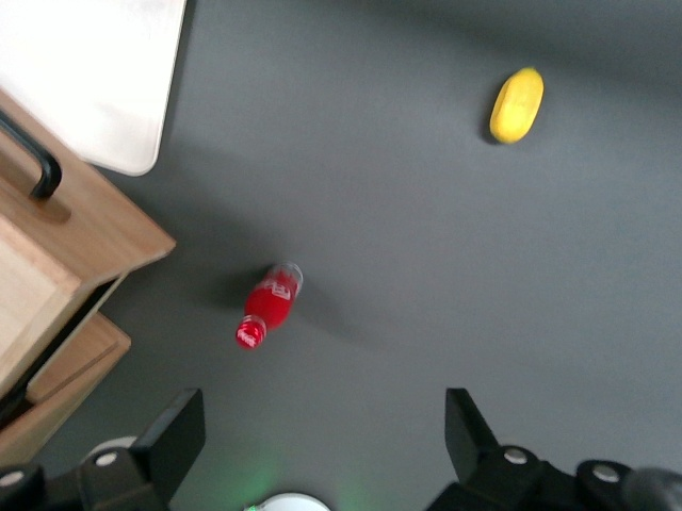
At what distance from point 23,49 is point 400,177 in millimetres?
520

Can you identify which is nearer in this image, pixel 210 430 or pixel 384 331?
pixel 384 331

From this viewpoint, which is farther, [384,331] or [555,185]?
[384,331]

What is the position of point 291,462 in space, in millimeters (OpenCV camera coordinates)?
(-93, 352, 695)

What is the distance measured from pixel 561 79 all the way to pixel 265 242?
44.7 centimetres

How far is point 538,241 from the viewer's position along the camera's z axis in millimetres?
577

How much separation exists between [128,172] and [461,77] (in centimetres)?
46.8

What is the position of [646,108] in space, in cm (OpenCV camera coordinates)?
(38.8, -19.2, 52.6)

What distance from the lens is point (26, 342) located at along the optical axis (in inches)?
12.77

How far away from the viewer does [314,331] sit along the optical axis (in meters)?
0.63

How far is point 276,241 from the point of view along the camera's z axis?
591 mm

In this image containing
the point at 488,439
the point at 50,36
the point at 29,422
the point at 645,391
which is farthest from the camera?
the point at 645,391

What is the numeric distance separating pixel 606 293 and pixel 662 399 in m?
0.21

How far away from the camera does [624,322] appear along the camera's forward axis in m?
0.60

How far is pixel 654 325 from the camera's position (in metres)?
0.60

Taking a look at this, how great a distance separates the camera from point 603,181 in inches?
21.73

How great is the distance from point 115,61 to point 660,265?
0.80 meters

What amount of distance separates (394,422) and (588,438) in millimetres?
316

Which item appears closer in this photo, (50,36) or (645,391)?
(50,36)

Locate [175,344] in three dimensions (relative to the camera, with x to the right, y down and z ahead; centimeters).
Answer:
(-26.8, 13.9, 64.2)

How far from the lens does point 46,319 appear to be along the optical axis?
1.045ft

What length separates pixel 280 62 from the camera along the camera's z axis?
0.53 metres

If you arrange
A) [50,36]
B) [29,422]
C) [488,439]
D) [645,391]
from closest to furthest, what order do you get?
[488,439], [29,422], [50,36], [645,391]
